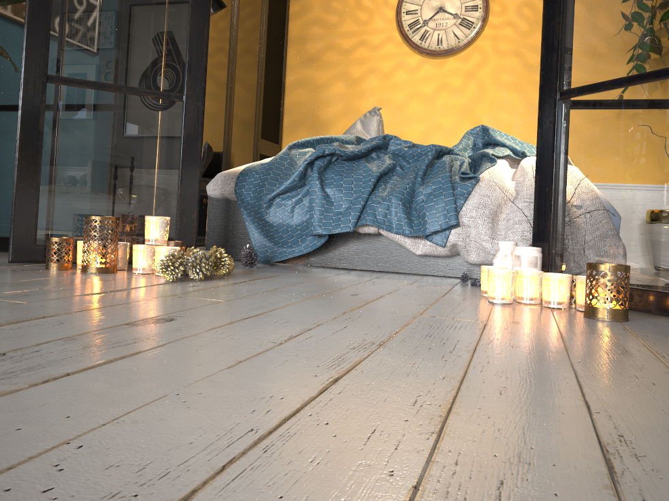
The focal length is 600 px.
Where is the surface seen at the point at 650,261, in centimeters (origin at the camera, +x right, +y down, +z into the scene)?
(85, 3, 162)

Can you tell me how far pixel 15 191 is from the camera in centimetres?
204

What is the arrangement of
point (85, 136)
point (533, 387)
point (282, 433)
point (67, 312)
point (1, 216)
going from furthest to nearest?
point (1, 216)
point (85, 136)
point (67, 312)
point (533, 387)
point (282, 433)

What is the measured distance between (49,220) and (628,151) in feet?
6.21

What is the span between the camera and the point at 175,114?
2.28 metres

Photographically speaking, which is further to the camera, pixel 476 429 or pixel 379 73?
pixel 379 73

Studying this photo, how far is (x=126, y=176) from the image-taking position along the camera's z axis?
2.22 m

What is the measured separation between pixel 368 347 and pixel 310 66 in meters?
4.32

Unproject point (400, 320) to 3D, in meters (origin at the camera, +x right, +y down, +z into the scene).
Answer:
(0.15, 0.16, 1.34)

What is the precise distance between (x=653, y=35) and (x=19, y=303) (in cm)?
174

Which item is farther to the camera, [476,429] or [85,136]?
[85,136]

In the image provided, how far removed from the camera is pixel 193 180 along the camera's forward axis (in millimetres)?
2324

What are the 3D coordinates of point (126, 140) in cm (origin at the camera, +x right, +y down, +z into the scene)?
(-77, -41, 220)

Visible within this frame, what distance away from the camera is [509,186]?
2461mm

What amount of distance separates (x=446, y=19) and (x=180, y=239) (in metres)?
3.24

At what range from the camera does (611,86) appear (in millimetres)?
1721

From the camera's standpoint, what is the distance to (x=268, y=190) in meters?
2.67

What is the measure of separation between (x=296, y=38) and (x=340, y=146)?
8.89 feet

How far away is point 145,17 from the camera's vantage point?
220 cm

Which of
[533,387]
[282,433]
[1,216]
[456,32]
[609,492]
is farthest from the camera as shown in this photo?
[456,32]

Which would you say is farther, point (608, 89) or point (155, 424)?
point (608, 89)

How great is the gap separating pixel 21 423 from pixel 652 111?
5.40ft

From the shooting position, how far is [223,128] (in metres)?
4.08
